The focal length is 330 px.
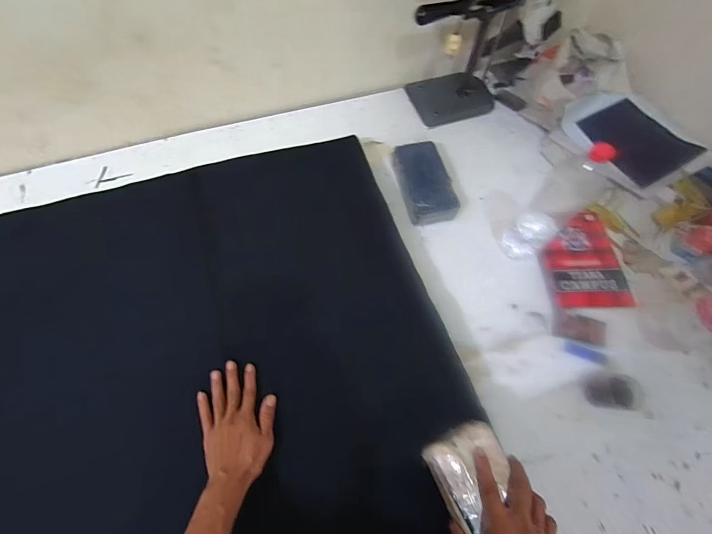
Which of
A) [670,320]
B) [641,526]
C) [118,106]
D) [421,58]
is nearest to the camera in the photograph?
[641,526]

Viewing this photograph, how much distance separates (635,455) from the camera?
1.963 ft

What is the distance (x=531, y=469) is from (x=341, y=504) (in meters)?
0.37

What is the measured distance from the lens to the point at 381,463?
0.53 metres

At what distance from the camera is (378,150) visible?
928 millimetres

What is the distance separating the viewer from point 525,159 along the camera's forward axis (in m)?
0.94

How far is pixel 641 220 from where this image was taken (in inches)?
32.04

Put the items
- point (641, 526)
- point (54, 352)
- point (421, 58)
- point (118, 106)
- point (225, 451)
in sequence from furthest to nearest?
point (421, 58)
point (118, 106)
point (54, 352)
point (641, 526)
point (225, 451)

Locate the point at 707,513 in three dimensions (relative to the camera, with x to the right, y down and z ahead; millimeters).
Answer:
(598, 420, 556)

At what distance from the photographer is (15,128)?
2.598 feet

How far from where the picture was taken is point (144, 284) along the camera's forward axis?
911mm

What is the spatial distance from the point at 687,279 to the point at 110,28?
1371 millimetres

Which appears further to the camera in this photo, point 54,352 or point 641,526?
point 54,352

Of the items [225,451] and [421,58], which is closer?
[225,451]

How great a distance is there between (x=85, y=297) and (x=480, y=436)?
93.2cm

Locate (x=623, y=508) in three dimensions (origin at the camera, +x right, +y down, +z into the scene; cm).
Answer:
(46.3, 41.9, 56.5)

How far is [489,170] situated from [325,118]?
0.51 m

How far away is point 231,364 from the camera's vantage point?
0.58m

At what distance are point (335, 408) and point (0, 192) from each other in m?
1.03

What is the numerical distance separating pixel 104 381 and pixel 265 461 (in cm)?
58.7

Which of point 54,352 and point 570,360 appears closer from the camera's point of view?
point 570,360

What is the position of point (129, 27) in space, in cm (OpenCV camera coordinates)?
(-48.7, -51.6, 70.3)

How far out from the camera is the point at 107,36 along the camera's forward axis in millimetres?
708
